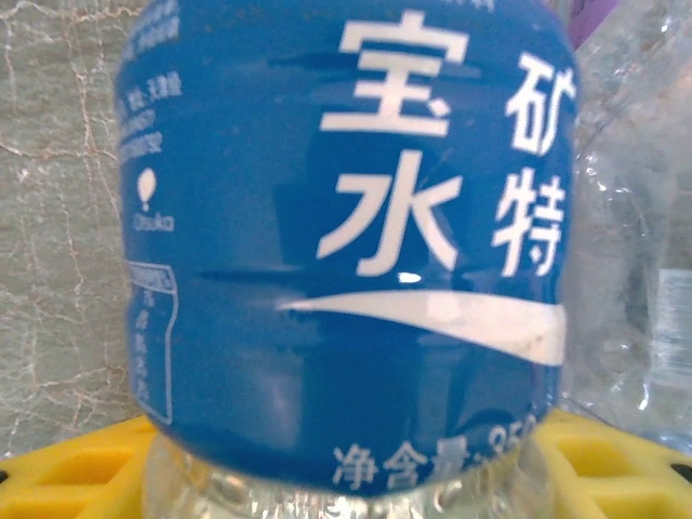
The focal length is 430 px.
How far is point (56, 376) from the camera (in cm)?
9.2
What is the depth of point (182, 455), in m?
0.07
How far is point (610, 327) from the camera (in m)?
0.12
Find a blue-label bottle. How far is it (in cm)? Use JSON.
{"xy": [346, 249], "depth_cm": 5.3}
